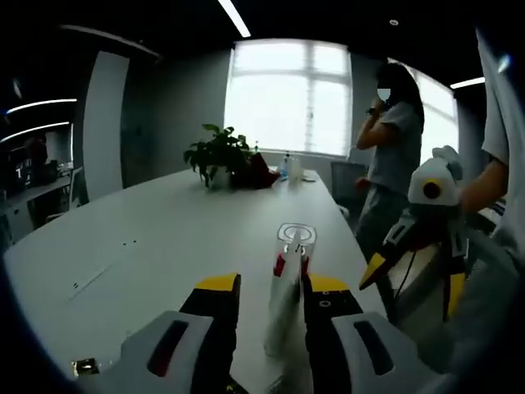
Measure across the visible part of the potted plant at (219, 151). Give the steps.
Physical span: about 27.1 cm
Opposite edges: (199, 170), (238, 135)
Span in pixels = sqrt((238 - 199)^2 + (170 - 135)^2) = 52 px
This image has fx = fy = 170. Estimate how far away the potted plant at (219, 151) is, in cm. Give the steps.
Distance = focal length * physical span / span in pixels = 170 * 27.1 / 52 = 88.6 cm
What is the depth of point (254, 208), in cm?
67.9
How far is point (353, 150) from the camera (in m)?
2.090
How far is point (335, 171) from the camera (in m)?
1.431
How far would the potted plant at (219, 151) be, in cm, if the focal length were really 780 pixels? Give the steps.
Distance = focal length * physical span / span in pixels = 780 * 27.1 / 52 = 406.5 cm
